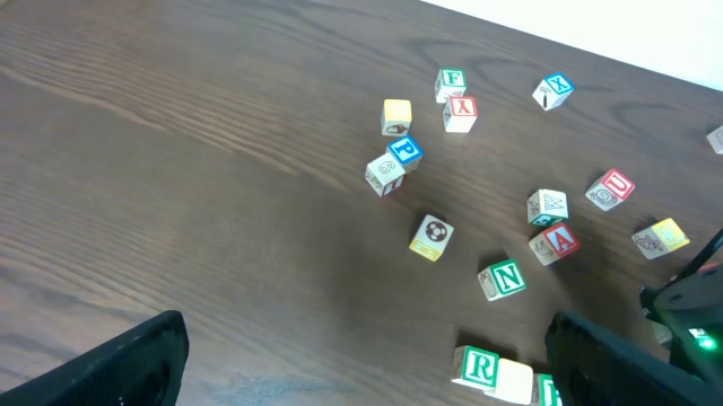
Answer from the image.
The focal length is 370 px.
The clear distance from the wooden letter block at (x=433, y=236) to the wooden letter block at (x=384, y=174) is 0.048 m.
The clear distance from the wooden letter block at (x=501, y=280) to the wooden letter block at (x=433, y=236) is 0.043 m.
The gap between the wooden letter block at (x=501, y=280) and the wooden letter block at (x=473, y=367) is 0.050 m.
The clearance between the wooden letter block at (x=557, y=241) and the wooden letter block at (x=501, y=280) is 0.043 m.
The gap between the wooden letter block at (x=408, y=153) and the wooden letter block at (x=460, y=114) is 0.061 m.
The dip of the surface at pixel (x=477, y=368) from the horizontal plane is 3 degrees.
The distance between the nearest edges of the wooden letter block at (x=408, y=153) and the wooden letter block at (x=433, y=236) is 0.058 m.
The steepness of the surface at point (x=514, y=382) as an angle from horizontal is 1 degree.
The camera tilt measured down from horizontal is 64 degrees.
